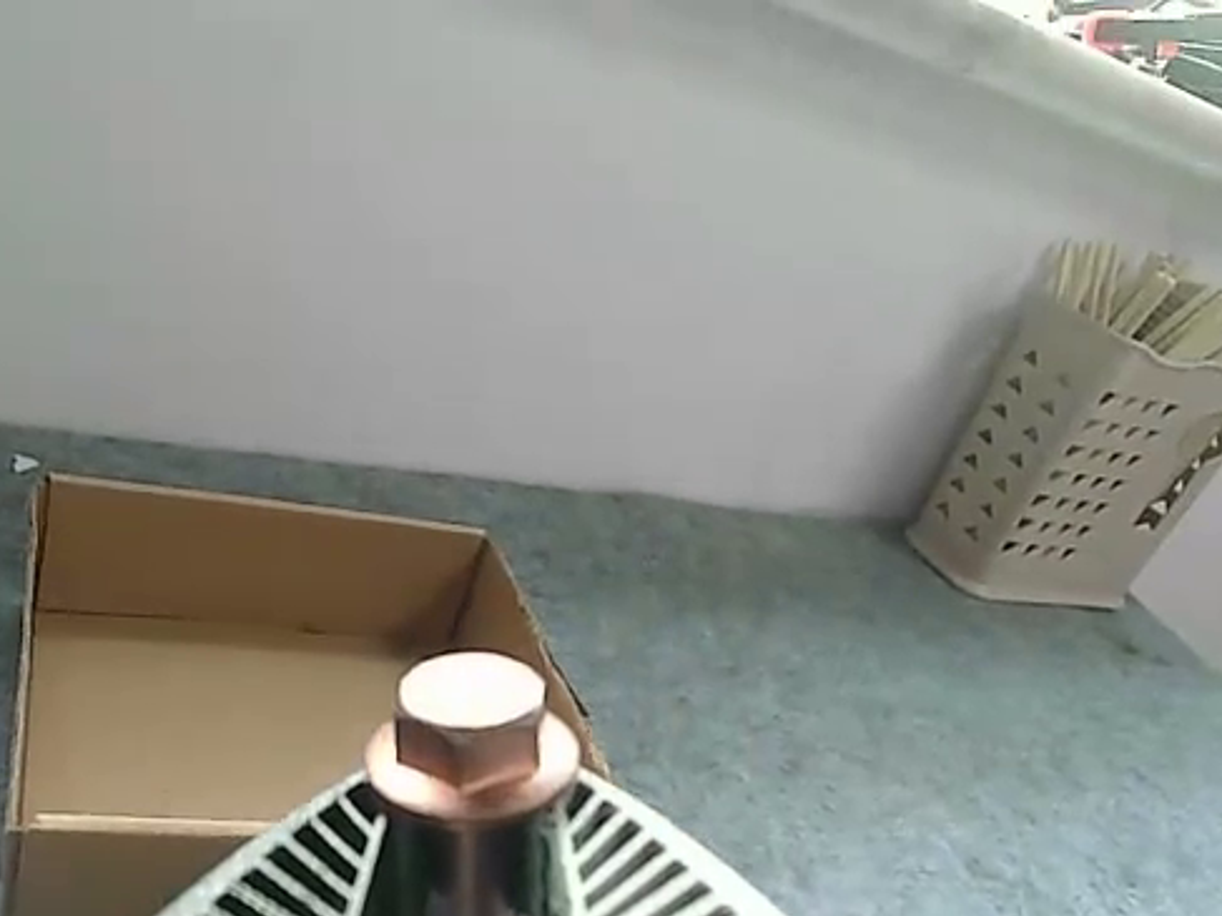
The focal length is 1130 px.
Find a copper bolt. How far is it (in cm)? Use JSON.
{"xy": [467, 734], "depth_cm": 11.2}
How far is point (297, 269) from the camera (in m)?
0.467
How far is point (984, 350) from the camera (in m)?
0.638
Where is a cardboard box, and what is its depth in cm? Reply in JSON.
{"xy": [139, 889], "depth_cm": 25.4}
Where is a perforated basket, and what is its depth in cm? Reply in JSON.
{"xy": [1095, 440], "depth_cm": 60.3}
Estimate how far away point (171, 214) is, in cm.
43.6
